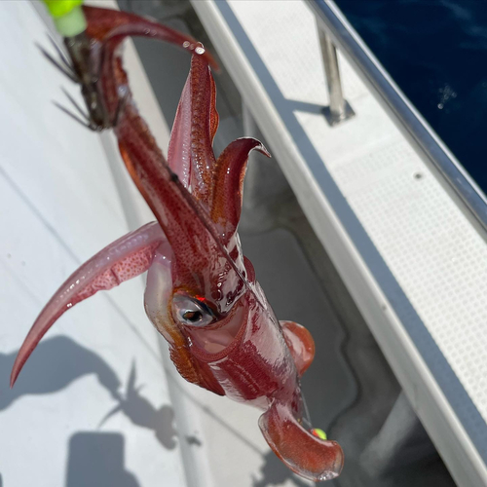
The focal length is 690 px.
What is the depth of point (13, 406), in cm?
80.7
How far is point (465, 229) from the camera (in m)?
0.974
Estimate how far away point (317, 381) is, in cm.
142.7
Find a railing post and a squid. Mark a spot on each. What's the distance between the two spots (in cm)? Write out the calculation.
Railing post: at (333, 83), depth ≈ 104.9 cm
Squid: at (198, 257), depth ≈ 41.1 cm
Gap across the image ≈ 30.1 cm
Depth gap = 104.9 - 41.1 = 63.8 cm
Distance = √(gap across the image² + depth gap²) = √(30.1² + 63.8²) = 70.5 cm
